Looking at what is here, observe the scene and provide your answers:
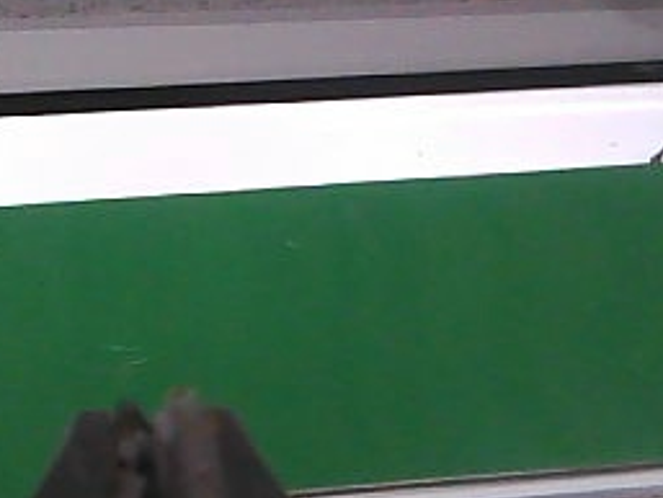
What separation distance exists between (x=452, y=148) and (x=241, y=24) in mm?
123

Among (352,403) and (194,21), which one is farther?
(194,21)

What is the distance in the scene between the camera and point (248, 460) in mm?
104

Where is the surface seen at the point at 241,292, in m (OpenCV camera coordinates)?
(-0.031, 0.015, 0.435)

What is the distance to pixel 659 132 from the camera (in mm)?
677

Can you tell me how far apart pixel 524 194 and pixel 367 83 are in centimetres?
21.0

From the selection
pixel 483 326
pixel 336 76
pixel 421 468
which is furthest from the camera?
pixel 336 76

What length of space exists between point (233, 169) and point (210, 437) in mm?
512

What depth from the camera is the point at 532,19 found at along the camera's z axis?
685 mm

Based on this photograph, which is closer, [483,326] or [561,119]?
[483,326]

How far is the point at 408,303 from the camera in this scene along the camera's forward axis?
0.438 m

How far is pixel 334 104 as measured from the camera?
2.203 feet

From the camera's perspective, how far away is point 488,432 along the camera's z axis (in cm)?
39.6

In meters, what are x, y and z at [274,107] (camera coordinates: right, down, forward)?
(-0.029, -0.074, 0.663)

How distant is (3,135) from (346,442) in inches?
12.18

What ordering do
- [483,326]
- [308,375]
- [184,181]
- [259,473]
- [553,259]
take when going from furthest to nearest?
1. [184,181]
2. [553,259]
3. [483,326]
4. [308,375]
5. [259,473]

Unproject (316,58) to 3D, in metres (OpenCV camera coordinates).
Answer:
(-0.008, -0.101, 0.669)

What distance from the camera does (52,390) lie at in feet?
1.271

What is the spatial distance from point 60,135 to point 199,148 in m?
0.071

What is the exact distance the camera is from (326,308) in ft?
1.420

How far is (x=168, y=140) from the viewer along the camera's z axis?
62.9 centimetres

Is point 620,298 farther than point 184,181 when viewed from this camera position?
No

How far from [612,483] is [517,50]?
351mm
